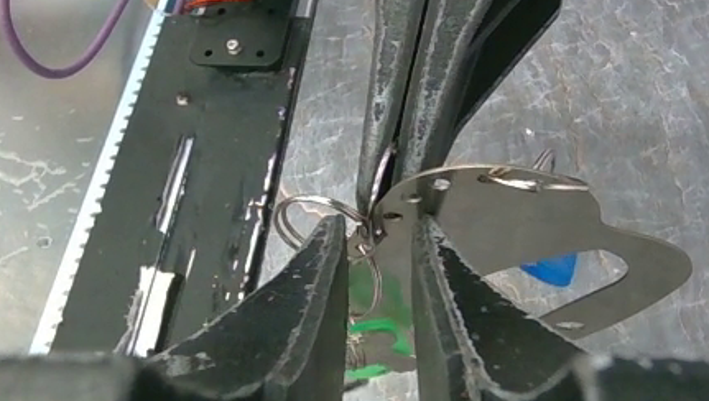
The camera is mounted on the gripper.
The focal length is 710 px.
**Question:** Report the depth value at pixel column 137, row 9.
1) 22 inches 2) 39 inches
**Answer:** 1

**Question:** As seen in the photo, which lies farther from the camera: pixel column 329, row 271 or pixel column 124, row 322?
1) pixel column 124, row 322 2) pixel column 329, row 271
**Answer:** 1

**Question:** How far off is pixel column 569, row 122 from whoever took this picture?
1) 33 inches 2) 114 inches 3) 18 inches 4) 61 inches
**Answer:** 3

